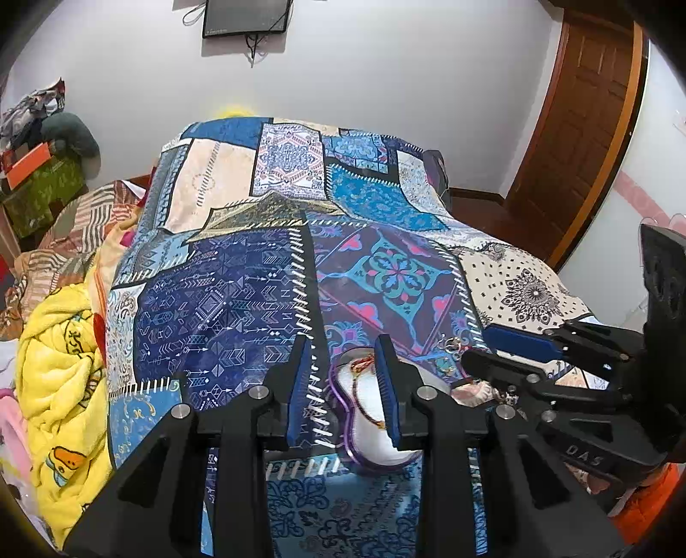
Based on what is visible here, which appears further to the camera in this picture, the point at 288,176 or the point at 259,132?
the point at 259,132

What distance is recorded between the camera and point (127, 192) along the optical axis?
0.62 metres

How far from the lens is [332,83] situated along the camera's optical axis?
1.11 m

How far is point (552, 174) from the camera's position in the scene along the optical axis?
1365mm

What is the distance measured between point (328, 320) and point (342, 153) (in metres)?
0.55

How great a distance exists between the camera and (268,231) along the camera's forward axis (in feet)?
1.00

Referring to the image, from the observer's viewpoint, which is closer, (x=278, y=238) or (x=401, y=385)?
(x=401, y=385)

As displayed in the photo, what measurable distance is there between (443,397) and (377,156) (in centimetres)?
72.4

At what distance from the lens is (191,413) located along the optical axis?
6.4 cm

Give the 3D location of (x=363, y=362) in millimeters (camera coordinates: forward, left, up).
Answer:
(203, -15, -68)

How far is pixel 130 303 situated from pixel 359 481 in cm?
30.3

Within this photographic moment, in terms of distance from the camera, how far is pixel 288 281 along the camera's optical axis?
0.27m

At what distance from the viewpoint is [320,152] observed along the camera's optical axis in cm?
62.3

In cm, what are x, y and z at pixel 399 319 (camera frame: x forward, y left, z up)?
(27.2, -5.9, -4.5)

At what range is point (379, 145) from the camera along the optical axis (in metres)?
0.71

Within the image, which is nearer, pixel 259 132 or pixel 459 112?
pixel 259 132

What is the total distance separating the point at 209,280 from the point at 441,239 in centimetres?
36.4
